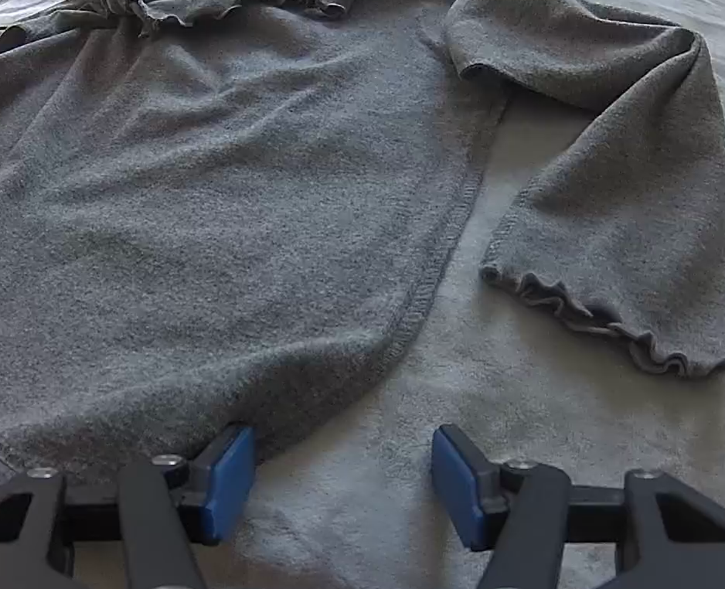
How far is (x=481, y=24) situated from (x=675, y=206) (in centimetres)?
14.5

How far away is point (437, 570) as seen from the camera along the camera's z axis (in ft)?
0.473

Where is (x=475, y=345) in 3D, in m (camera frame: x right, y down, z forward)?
(0.038, 0.017, 0.188)

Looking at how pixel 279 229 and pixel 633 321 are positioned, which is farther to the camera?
pixel 279 229

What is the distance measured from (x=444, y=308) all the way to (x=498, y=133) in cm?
10.8

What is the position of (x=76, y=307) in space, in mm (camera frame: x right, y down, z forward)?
(-111, 5, 205)

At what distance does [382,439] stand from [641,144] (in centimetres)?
16.8

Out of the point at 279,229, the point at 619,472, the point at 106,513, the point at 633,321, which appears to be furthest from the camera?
the point at 279,229

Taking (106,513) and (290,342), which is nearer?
(106,513)

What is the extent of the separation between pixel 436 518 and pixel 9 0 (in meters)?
0.598

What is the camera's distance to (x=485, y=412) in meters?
0.173

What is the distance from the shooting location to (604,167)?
0.727 feet

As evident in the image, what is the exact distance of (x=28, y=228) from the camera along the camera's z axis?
9.31 inches

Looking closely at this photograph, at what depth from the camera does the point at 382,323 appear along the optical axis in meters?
0.190

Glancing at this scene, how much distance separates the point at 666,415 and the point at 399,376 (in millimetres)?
91

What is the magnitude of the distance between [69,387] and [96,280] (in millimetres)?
53

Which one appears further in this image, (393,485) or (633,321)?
(633,321)

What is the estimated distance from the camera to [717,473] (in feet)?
0.508

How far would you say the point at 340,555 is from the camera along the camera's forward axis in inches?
5.76

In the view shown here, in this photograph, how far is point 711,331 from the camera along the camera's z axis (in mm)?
179

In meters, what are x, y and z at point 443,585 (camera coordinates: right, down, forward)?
(0.023, 0.079, 0.141)

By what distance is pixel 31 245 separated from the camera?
23.0cm

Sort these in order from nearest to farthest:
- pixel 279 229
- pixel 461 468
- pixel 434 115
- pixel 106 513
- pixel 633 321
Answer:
pixel 106 513, pixel 461 468, pixel 633 321, pixel 279 229, pixel 434 115
